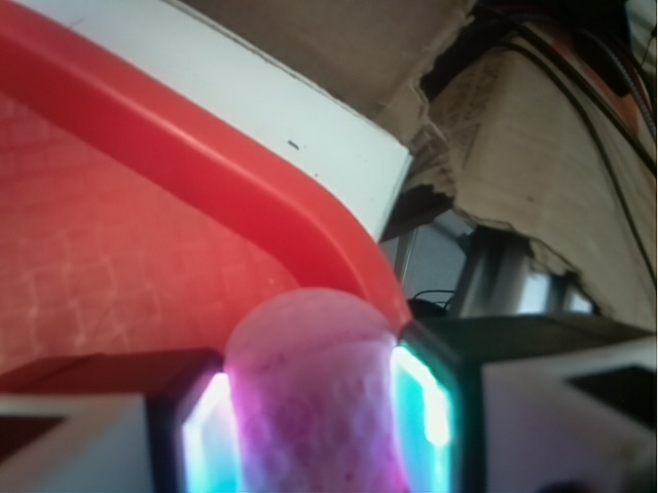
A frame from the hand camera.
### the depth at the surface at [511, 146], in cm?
~10.9 cm

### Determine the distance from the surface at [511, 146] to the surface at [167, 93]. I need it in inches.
~4.1 in

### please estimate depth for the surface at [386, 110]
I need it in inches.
~4.7 in

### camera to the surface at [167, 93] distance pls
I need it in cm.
~7.7 cm

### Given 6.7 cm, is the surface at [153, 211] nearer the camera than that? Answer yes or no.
No

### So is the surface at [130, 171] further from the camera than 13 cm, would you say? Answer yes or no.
No

